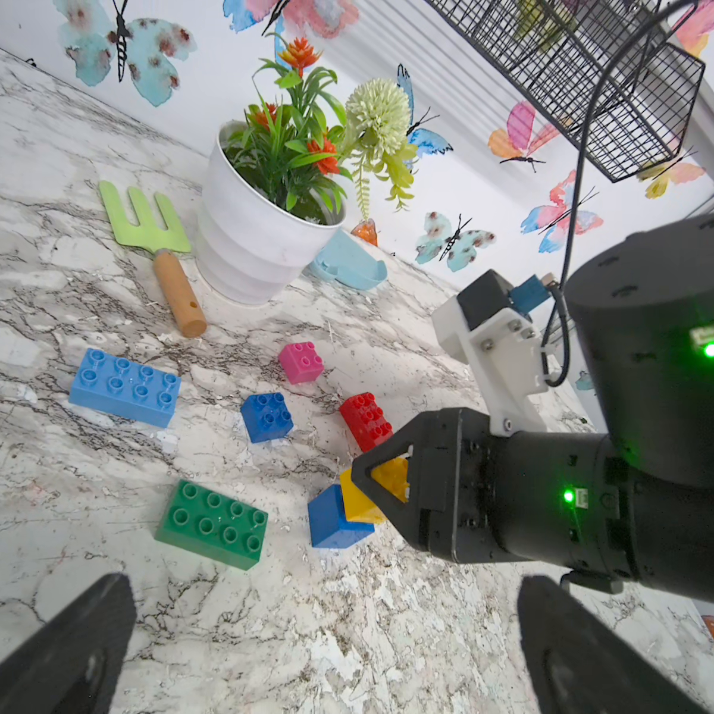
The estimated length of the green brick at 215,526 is 0.063 m.
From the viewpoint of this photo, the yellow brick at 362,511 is 0.263 m away.
